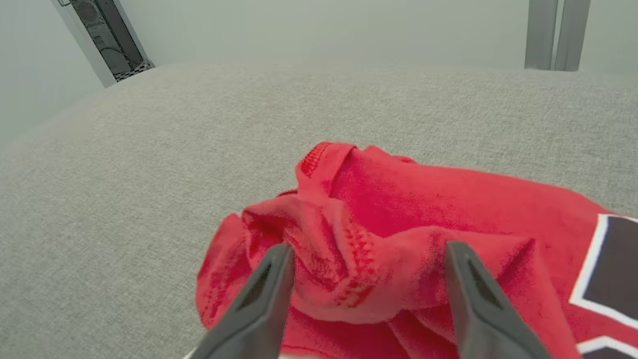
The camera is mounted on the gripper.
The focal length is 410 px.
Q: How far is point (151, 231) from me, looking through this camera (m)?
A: The camera is 0.261 m from point (151, 231).
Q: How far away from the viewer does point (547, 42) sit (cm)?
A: The camera is 57.6 cm from point (547, 42).
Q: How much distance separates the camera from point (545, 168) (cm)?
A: 21.4 cm.
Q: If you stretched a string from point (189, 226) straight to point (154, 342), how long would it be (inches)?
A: Straight line: 3.1 in.
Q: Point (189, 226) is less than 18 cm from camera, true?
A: No.
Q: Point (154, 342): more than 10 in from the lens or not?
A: No.
